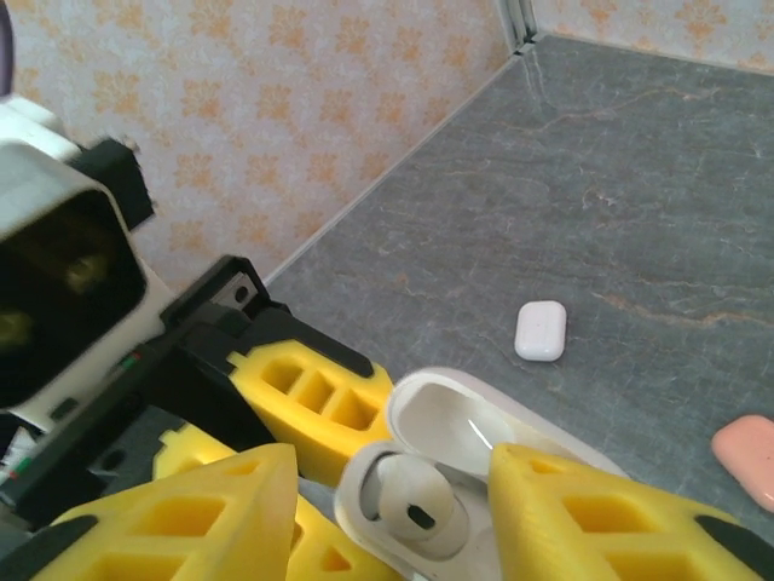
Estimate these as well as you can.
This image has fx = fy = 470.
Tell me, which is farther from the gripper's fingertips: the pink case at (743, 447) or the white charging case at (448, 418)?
The pink case.
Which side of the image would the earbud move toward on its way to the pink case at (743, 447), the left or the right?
Right.
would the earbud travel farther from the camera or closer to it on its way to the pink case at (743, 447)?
Farther.
